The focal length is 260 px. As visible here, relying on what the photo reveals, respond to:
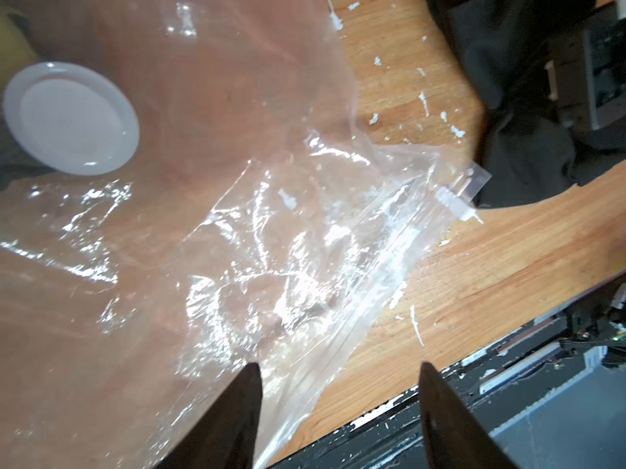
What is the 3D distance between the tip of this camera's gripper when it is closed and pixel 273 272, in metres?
0.147

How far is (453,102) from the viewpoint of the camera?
0.783ft

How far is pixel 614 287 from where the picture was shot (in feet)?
1.067

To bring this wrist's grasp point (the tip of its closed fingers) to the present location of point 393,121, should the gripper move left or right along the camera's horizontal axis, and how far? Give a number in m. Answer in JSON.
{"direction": "right", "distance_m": 0.065}

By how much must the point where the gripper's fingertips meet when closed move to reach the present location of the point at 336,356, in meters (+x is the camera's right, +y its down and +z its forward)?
(0.016, 0.066, 0.168)

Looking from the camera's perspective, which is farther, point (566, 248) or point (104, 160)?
point (566, 248)

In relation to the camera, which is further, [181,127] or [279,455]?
[279,455]

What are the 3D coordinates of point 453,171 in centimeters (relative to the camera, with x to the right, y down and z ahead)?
(14.3, -6.0, 25.2)

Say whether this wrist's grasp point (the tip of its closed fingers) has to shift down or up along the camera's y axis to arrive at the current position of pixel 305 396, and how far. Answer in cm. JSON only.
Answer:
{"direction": "down", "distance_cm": 10.1}

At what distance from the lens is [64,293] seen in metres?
0.211

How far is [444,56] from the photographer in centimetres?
22.9

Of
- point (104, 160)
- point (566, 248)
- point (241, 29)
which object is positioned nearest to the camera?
point (104, 160)

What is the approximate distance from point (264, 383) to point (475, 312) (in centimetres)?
24.0

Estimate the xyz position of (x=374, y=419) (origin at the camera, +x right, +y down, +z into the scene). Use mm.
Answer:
(70, 191, 289)

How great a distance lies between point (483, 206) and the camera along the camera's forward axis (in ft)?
0.858

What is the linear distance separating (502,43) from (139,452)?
46.8cm

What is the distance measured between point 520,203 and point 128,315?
1.254 ft

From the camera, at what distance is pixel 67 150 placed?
162 millimetres

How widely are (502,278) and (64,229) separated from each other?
16.10 inches

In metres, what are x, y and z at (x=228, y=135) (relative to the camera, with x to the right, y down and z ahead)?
(-0.064, -0.073, 0.210)

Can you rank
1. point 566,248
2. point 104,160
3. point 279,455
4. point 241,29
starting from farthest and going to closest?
point 566,248, point 279,455, point 241,29, point 104,160

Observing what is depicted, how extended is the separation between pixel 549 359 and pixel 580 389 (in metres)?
0.093

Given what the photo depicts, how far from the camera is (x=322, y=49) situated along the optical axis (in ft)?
0.689

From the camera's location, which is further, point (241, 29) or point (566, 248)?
point (566, 248)

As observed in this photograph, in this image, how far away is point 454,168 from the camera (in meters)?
0.251

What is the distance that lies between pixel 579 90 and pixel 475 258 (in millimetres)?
162

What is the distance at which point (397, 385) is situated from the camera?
286 mm
